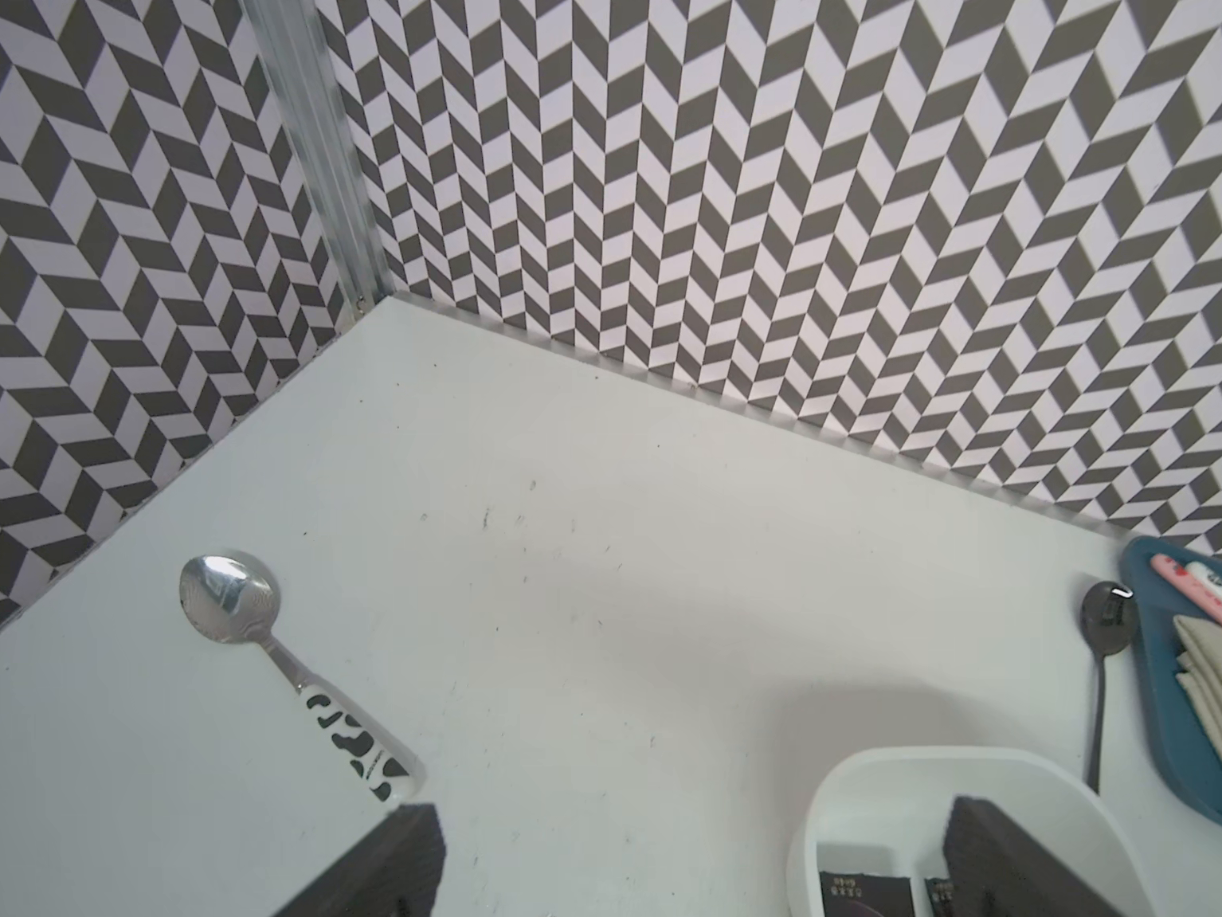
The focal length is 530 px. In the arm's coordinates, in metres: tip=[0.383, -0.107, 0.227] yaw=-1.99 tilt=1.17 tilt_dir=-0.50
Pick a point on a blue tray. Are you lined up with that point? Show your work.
Blue tray: at (1188, 762)
Where the gripper would land if lowered straight down: (578, 913)
Offset right in the picture ≈ 0.394 m
Offset up in the picture ≈ 0.079 m
Picture right, in the arm's axes = (cos(yaw), sin(yaw)) = (cos(-1.99), sin(-1.99)) = (-0.407, -0.913)
Picture up, in the arm's axes = (-sin(yaw), cos(yaw)) = (0.913, -0.407)
Move = offset right × picture right + offset up × picture up = 0.394 × (-0.407, -0.913) + 0.079 × (0.913, -0.407) = (-0.088, -0.392) m
Target = tip + move = (0.383, -0.107) + (-0.088, -0.392) = (0.295, -0.499) m
Distance to move = √((-0.088)² + (-0.392)²) = 0.402 m
Lined up (within 0.02 m)? 0.402 ≥ 0.02, so no
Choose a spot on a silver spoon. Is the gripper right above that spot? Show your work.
Silver spoon: at (232, 599)
Where the gripper would land if lowered straight down: (578, 913)
Offset right in the picture ≈ -0.215 m
Offset up in the picture ≈ 0.135 m
Picture right, in the arm's axes = (cos(yaw), sin(yaw)) = (cos(-1.99), sin(-1.99)) = (-0.407, -0.913)
Picture up, in the arm's axes = (-sin(yaw), cos(yaw)) = (0.913, -0.407)
Move = offset right × picture right + offset up × picture up = -0.215 × (-0.407, -0.913) + 0.135 × (0.913, -0.407) = (0.211, 0.141) m
Target = tip + move = (0.383, -0.107) + (0.211, 0.141) = (0.594, 0.034) m
Distance to move = √(0.211² + 0.141²) = 0.254 m
Lined up (within 0.02 m)? 0.254 ≥ 0.02, so no
